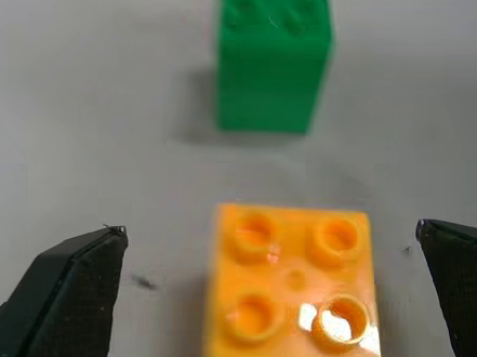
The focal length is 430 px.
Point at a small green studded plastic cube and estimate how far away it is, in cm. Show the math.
Position in the image: (275, 26)
Endpoints: (218, 47), (330, 51)
Apparent size = sqrt((330 - 218)^2 + (51 - 47)^2) = 112 px
True size ≈ 2.9 cm
Distance = focal length * true size / apparent size = 430 * 2.9 / 112 = 11.1 cm
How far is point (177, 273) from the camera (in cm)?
11.5
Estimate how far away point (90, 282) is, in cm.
7.9
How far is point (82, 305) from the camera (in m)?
0.075
